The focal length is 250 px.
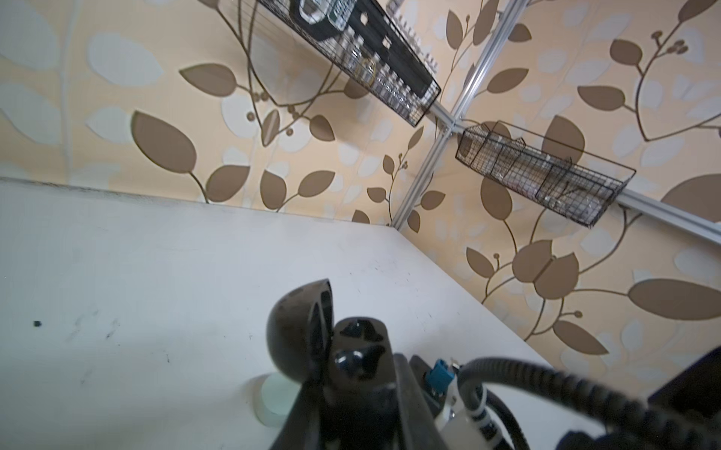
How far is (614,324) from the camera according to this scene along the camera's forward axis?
0.607 meters

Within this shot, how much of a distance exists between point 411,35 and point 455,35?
398 millimetres

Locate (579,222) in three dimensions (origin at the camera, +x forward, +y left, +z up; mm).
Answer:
(597, -522, 5)

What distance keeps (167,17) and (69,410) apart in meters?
0.458

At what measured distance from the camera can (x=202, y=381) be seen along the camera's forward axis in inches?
9.50

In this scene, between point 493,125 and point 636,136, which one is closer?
point 636,136

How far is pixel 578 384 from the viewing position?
2.92 inches

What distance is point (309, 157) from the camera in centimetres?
63.7

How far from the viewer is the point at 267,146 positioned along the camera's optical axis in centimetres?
55.6

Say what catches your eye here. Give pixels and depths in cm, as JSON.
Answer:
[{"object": "black charging case", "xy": [357, 347], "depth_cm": 7.8}, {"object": "pale mint case", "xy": [274, 398], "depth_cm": 23.5}]

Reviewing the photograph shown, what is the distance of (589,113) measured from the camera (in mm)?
662

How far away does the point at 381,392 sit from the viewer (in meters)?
0.066

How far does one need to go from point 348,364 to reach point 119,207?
482mm

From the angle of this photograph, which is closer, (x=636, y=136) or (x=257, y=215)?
(x=257, y=215)

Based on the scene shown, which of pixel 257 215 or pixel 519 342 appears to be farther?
pixel 519 342

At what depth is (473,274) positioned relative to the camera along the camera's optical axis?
0.833 metres

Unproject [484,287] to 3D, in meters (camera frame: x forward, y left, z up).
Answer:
(0.808, -0.400, -0.190)

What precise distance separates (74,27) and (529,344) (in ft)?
3.579
